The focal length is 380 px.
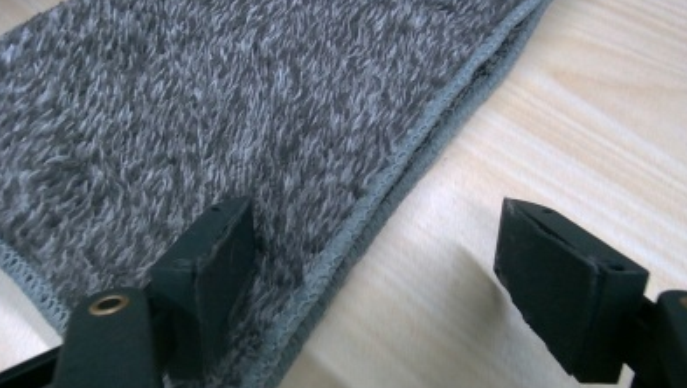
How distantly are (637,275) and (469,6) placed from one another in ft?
0.374

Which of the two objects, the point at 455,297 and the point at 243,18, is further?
the point at 243,18

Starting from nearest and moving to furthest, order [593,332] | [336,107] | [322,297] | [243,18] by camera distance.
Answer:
[593,332] → [322,297] → [336,107] → [243,18]

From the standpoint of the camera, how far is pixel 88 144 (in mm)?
105

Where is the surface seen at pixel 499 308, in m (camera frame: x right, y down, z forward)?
(0.043, 0.031, 0.104)

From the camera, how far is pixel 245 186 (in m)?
0.101

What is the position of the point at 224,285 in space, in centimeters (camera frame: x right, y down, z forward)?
(-2.3, 1.8, 7.4)

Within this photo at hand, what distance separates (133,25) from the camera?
13.3 cm

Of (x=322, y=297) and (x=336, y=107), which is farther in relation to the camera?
(x=336, y=107)

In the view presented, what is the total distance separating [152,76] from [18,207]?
0.176ft

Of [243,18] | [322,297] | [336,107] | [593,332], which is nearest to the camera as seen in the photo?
[593,332]

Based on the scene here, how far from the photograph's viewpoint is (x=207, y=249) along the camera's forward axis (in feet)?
0.231

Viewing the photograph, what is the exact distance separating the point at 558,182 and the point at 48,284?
0.479ft

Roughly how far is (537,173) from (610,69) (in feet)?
0.207

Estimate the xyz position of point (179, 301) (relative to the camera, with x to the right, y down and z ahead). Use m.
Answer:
(-0.028, 0.018, 0.064)

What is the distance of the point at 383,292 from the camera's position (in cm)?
10.5

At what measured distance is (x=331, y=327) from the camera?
0.100 meters

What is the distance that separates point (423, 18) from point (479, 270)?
9.0 cm

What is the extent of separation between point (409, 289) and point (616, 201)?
7.4cm

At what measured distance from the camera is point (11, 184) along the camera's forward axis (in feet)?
0.322

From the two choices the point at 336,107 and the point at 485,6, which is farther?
the point at 485,6

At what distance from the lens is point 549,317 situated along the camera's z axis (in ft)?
0.241

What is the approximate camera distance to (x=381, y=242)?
0.110 meters
